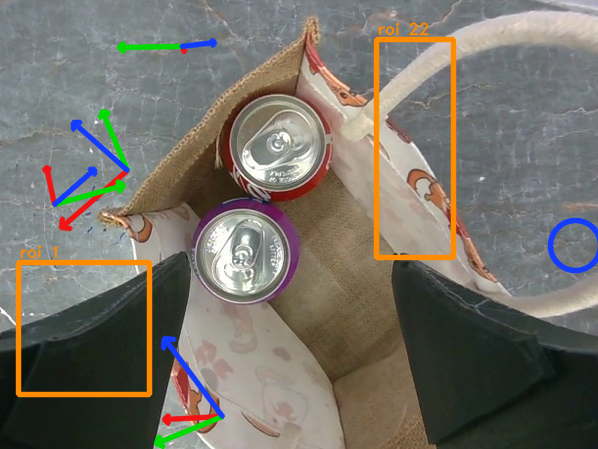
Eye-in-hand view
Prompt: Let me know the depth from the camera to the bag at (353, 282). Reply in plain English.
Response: 334 millimetres, roughly.

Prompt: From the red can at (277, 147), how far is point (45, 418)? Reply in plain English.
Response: Approximately 168 millimetres.

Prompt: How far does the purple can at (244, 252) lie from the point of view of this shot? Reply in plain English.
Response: Somewhere near 213 millimetres.

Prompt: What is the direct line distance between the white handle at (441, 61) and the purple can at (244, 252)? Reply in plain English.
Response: Around 134 millimetres.

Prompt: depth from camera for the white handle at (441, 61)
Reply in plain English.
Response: About 137 millimetres.

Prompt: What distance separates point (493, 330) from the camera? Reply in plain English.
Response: Approximately 79 millimetres.

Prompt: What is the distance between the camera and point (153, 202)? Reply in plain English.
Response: Roughly 192 millimetres from the viewpoint.

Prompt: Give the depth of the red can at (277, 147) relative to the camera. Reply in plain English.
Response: 212 millimetres, roughly.

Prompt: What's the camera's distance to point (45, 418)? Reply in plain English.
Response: Around 65 millimetres.

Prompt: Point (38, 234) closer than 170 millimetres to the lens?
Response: no

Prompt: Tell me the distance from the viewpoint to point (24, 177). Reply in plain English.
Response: It's 317 millimetres away.

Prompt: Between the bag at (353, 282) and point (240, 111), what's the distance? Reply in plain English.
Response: That's roughly 188 millimetres.

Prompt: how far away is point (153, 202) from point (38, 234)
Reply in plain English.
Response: ~198 millimetres

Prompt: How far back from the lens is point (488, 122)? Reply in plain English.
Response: Estimated at 333 millimetres.

